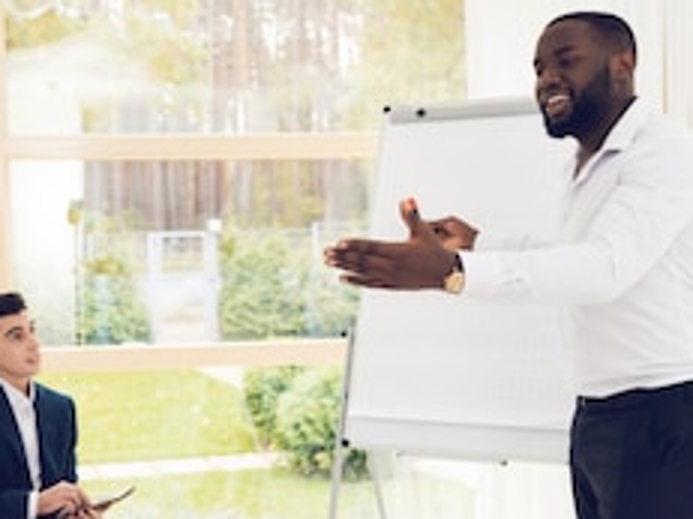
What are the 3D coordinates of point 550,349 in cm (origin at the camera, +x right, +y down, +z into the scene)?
(53, 24, 360)

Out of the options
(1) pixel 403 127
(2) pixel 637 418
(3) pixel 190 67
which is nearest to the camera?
(2) pixel 637 418

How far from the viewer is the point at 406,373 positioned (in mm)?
3771

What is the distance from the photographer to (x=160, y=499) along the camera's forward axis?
465 centimetres

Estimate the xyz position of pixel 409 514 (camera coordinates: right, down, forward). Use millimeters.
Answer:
(226, 931, 4820)

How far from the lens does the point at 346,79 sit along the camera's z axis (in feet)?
15.7

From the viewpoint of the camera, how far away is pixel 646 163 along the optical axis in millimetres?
2620

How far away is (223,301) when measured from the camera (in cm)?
461

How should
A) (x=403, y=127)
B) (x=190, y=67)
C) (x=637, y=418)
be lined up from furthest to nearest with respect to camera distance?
(x=190, y=67) → (x=403, y=127) → (x=637, y=418)

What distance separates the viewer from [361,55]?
4815mm

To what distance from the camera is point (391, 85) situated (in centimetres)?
484

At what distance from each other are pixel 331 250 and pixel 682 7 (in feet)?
7.86

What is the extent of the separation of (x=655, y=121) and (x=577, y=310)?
39 cm

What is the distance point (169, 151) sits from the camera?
14.8 feet

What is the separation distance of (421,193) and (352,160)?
0.93 meters

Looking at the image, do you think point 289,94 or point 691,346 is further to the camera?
point 289,94

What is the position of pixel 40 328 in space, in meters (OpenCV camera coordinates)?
(-1.03, 0.23, 4.35)

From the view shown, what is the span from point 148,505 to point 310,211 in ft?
3.95

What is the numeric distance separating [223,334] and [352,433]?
0.96 metres

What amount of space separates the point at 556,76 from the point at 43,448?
5.63 ft

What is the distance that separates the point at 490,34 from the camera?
442 centimetres

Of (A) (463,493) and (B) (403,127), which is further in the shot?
(A) (463,493)
